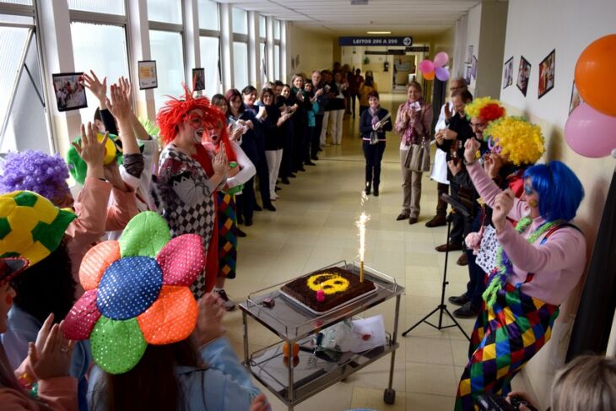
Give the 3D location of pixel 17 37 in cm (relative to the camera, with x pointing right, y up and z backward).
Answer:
(-228, 132, -371)

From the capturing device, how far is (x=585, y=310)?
1.98 m

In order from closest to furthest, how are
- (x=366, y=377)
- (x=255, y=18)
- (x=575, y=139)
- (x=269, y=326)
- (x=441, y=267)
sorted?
(x=575, y=139), (x=269, y=326), (x=366, y=377), (x=441, y=267), (x=255, y=18)

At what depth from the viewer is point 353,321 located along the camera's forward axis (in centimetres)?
305

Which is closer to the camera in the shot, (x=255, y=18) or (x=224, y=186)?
(x=224, y=186)

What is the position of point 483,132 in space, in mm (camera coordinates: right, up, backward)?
(1423, 590, -3840)

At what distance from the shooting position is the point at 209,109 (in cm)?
323

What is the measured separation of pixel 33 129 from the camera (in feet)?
13.1

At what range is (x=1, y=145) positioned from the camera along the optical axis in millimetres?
3756

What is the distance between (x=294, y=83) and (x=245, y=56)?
159cm

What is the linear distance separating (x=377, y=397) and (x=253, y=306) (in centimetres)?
105

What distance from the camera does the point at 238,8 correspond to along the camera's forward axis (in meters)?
8.78

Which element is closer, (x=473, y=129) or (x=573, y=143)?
(x=573, y=143)

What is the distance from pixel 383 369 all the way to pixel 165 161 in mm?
1992

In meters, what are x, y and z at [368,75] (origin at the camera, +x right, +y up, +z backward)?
(1.68, 3.61, -13.12)

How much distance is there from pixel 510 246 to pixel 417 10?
699 centimetres

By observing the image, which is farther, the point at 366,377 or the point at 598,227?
the point at 366,377

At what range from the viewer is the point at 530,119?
11.7 feet

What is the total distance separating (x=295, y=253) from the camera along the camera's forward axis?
16.9 ft

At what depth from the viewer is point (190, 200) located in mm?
2961

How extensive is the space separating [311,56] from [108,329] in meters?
15.5

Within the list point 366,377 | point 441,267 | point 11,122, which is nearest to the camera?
point 366,377

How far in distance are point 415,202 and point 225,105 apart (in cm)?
266
